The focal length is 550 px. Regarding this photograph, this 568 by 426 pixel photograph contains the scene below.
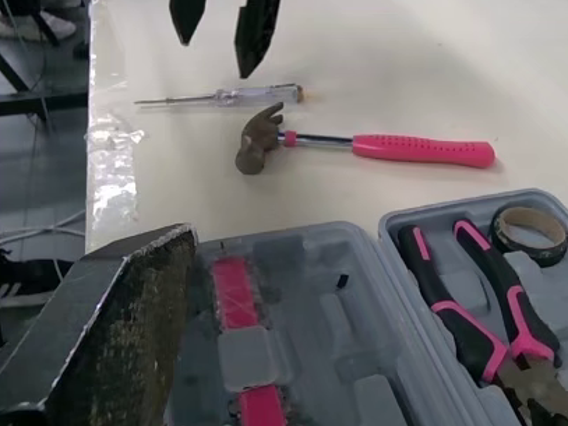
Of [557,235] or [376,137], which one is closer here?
[557,235]

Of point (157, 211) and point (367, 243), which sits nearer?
point (367, 243)

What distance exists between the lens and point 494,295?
27.8cm

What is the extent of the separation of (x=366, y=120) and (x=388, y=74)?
8.5 centimetres

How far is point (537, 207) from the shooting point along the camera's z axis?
0.318 m

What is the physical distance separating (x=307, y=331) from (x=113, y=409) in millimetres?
200

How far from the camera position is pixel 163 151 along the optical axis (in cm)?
39.2

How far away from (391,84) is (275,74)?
4.02 inches

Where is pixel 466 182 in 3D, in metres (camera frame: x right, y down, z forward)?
(0.126, -0.021, 0.367)

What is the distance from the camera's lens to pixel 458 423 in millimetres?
210

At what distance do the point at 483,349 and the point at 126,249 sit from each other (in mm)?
201

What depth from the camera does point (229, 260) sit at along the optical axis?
280 millimetres

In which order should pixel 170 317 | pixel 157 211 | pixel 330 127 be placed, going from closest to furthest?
pixel 170 317, pixel 157 211, pixel 330 127

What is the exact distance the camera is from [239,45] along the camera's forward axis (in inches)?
16.41

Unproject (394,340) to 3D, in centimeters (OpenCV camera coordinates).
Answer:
(5.0, 5.7, 24.4)

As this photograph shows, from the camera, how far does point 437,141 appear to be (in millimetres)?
376

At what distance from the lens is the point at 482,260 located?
286 mm

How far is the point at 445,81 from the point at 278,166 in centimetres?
20.3

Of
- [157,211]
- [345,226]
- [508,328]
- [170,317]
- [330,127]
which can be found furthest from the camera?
[330,127]

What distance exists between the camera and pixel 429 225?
1.010 ft

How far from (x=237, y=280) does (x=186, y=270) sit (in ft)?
0.568

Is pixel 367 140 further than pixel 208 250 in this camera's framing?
Yes

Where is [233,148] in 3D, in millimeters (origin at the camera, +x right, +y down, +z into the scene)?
(-36, -46, 396)
